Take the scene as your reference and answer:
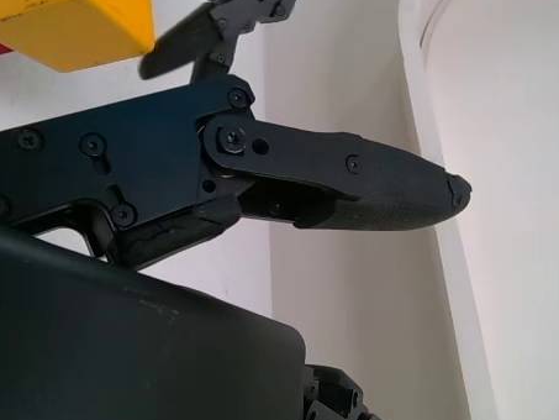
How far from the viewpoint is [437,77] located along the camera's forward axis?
818 mm

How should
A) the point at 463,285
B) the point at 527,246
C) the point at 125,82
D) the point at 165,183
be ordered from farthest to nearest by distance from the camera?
the point at 527,246 > the point at 463,285 > the point at 125,82 > the point at 165,183

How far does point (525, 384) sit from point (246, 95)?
2.060ft

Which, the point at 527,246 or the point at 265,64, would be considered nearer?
the point at 527,246

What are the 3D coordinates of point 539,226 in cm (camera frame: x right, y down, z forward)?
(35.0, 2.2, 65.9)

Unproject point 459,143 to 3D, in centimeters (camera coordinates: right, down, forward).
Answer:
(27.5, -10.1, 74.8)

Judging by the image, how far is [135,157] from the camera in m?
0.078

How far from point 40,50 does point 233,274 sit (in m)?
0.405

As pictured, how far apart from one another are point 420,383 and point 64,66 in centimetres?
55.1

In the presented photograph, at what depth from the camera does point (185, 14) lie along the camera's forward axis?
539mm

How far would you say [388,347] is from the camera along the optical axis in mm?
623

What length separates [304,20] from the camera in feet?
3.107

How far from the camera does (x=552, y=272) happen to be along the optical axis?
24.85 inches

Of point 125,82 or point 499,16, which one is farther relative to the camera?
point 499,16

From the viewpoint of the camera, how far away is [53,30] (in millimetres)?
163

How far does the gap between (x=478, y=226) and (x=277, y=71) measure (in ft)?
1.528

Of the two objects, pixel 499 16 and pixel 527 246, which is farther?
pixel 499 16

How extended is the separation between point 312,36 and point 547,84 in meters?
0.413

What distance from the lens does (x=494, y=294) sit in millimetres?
640

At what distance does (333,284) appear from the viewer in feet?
2.204

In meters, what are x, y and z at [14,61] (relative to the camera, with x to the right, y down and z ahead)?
(-0.145, -0.081, 0.259)

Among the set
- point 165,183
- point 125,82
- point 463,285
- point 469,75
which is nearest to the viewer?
point 165,183

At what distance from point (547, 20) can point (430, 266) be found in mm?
477
